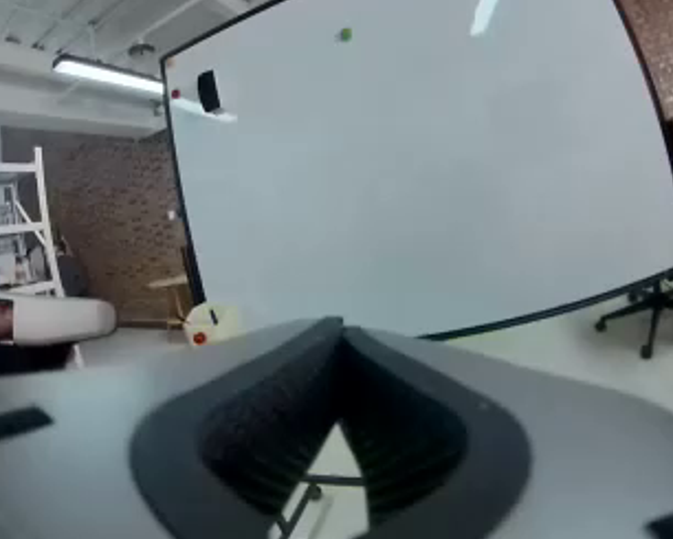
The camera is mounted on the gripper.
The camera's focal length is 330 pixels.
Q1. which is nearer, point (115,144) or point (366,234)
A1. Point (366,234).

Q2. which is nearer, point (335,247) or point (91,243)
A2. Point (335,247).

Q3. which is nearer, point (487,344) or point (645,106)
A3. Point (645,106).

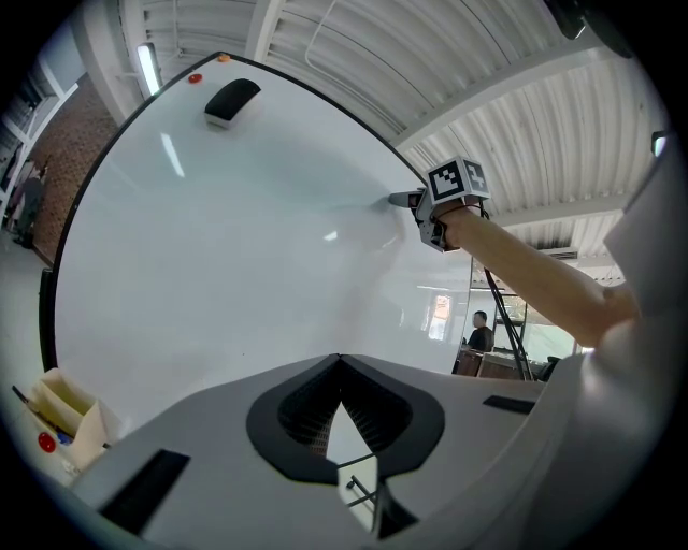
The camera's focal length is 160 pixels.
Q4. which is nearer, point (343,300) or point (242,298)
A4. Point (242,298).

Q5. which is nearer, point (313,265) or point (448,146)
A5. Point (313,265).

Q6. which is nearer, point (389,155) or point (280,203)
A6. Point (280,203).

